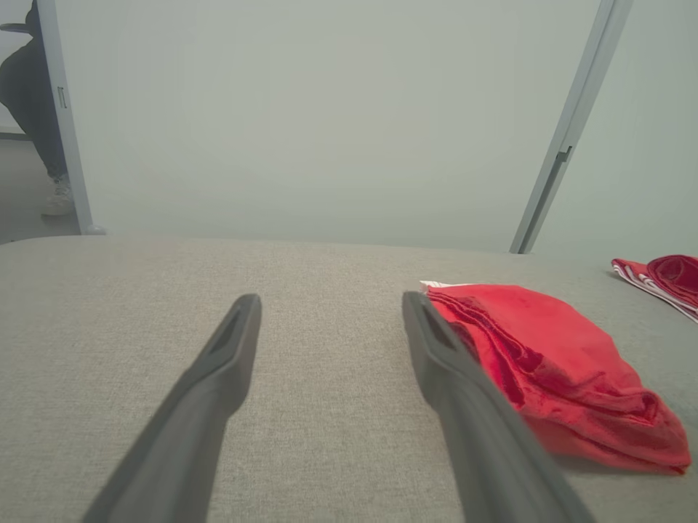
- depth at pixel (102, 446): 0.191 m
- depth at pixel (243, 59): 0.627 m
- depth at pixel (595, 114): 0.793 m
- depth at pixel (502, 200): 0.842 m
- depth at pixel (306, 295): 0.353 m
